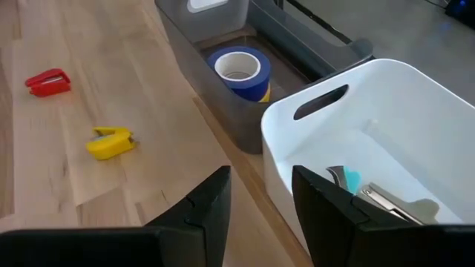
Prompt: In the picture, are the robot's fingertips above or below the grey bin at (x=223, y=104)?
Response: below

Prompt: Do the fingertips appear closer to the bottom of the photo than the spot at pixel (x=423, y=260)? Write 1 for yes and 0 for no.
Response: 0

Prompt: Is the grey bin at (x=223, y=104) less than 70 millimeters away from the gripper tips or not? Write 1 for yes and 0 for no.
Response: 0

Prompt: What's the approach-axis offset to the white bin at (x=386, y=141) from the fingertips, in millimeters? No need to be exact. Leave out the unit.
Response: 118

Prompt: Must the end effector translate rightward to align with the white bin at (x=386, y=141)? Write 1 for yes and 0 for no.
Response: 1

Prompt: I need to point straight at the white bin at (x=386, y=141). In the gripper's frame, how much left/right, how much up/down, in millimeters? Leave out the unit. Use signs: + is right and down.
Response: 127, 32

